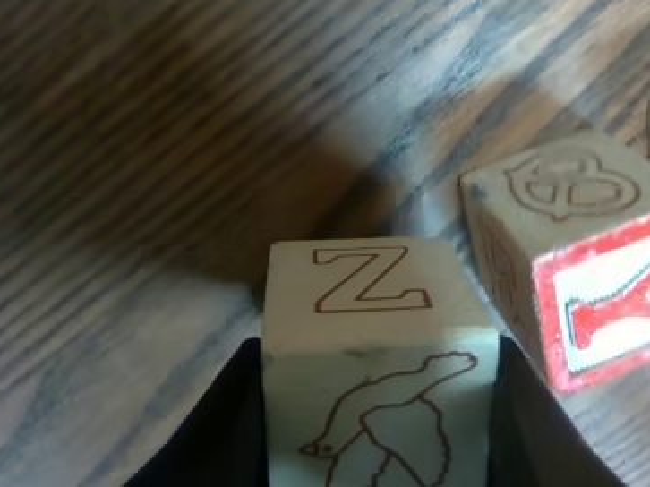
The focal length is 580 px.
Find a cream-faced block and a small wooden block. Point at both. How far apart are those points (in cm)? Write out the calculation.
Cream-faced block: at (380, 333), depth ≈ 7.4 cm
Small wooden block: at (588, 221), depth ≈ 8.7 cm
Gap across the image ≈ 3.4 cm
Depth gap = 8.7 - 7.4 = 1.3 cm
Distance = sqrt(gap across the image^2 + depth gap^2) = sqrt(3.4^2 + 1.3^2) = 3.6 cm
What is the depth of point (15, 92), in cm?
8.8
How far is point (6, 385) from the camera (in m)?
0.11
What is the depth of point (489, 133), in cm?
10.9
